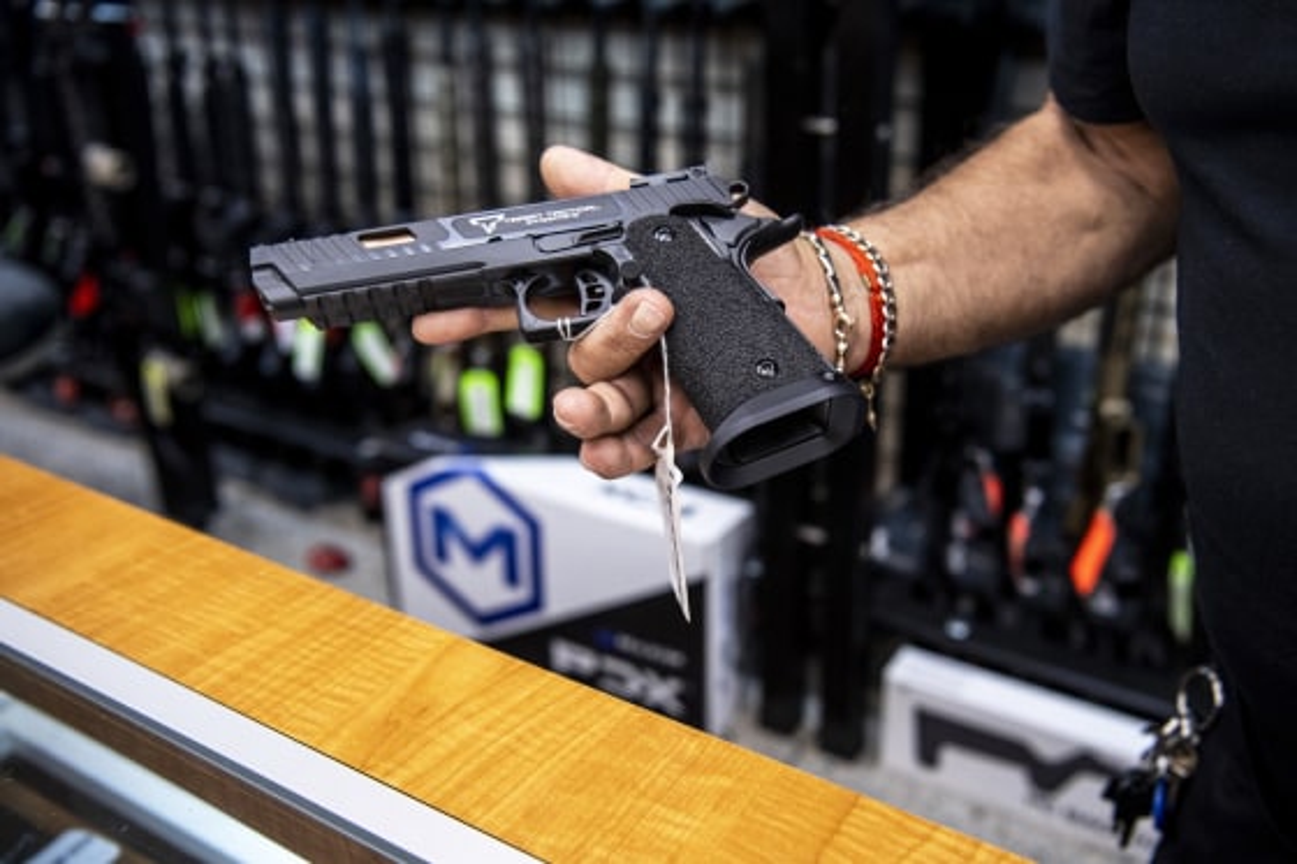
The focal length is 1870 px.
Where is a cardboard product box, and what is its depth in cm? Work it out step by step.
Pixel: (573, 573)
Edges: (383, 499), (735, 638)
Size in the image = √((735 - 383)² + (638 - 499)²) = 378 px
Real size ≈ 24.4 cm
Depth = focal length · real size / size in the image = 1870 · 24.4 / 378 = 120.7 cm
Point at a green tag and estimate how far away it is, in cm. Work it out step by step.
Pixel: (1180, 596)
Edges: (1180, 550), (1182, 642)
Size in the image = √((1182 - 1180)² + (642 - 550)²) = 92 px
Real size ≈ 5.5 cm
Depth = focal length · real size / size in the image = 1870 · 5.5 / 92 = 111.8 cm
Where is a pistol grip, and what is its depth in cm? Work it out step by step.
Pixel: (742, 360)
Edges: (649, 216), (807, 462)
Size in the image = √((807 - 649)² + (462 - 216)²) = 292 px
Real size ≈ 9.6 cm
Depth = focal length · real size / size in the image = 1870 · 9.6 / 292 = 61.5 cm
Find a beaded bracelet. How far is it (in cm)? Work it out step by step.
Pixel: (876, 306)
Edges: (855, 230), (876, 425)
Size in the image = √((876 - 855)² + (425 - 230)²) = 196 px
Real size ≈ 7.3 cm
Depth = focal length · real size / size in the image = 1870 · 7.3 / 196 = 69.6 cm
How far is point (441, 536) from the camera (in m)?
1.27
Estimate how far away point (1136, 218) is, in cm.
72.7
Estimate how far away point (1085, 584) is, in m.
1.12
